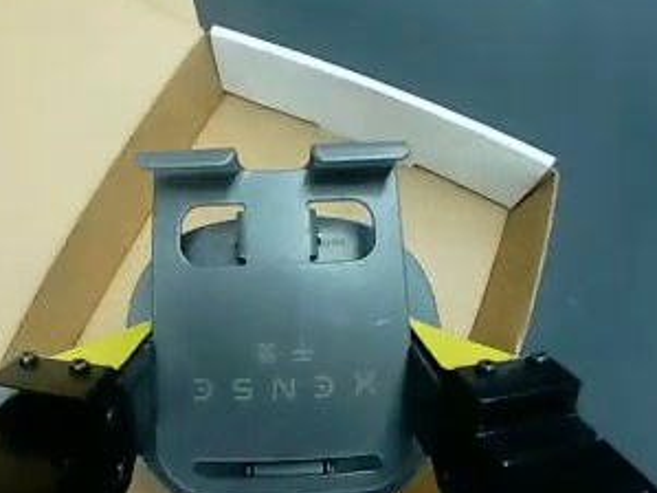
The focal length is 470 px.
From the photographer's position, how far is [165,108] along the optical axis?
0.162 metres

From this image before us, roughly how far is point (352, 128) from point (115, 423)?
0.146 meters

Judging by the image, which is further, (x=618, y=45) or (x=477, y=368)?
(x=618, y=45)

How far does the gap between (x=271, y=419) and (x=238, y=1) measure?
0.211 metres

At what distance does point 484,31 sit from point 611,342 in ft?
0.568

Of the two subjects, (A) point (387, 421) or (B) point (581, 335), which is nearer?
(A) point (387, 421)

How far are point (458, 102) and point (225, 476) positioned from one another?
0.612 feet

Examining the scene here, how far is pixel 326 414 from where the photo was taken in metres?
0.103

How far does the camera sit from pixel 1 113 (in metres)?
0.129

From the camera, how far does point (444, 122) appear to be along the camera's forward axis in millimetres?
161

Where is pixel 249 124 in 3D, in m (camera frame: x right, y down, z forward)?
(-0.035, -0.053, 0.197)

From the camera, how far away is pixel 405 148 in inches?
4.41

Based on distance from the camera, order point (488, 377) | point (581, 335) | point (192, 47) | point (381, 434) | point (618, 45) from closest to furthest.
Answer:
point (488, 377) < point (381, 434) < point (192, 47) < point (581, 335) < point (618, 45)

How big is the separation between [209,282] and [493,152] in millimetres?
115

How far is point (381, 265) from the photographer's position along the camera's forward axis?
111mm

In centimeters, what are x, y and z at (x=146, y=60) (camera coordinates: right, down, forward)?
(-6.8, -6.8, 15.2)

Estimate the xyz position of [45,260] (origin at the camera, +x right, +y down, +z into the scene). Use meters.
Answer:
(-0.094, 0.008, 0.134)

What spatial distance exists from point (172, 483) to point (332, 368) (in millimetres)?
51

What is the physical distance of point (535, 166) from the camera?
0.528 ft

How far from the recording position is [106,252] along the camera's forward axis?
0.160 metres

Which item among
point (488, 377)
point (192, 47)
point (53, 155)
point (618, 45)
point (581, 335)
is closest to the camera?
point (488, 377)

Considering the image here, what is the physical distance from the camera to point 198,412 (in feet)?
0.333

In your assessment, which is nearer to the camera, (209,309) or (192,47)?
(209,309)
